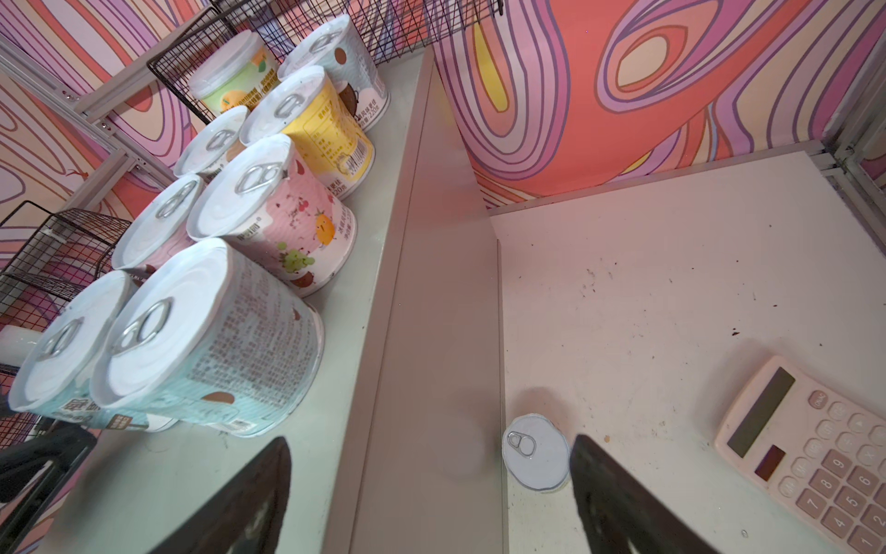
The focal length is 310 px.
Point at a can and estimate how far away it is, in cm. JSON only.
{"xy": [302, 110], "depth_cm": 19.5}
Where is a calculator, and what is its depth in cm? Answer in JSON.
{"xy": [776, 439], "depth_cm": 30.4}
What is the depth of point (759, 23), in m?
0.384
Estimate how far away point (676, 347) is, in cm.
39.8
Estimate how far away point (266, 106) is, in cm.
23.1
